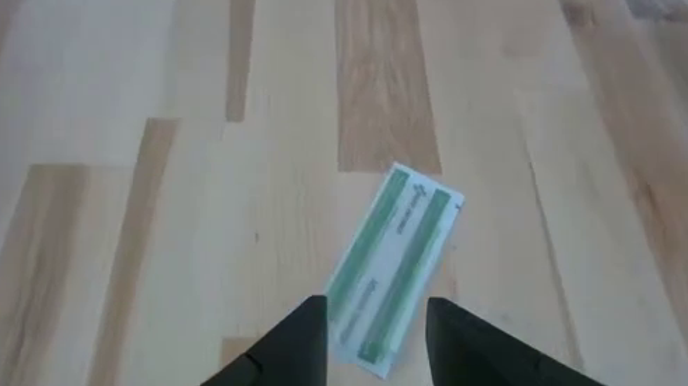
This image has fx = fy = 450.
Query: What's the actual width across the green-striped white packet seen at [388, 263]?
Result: 0.033 meters
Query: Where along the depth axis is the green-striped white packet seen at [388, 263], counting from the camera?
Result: 0.184 meters
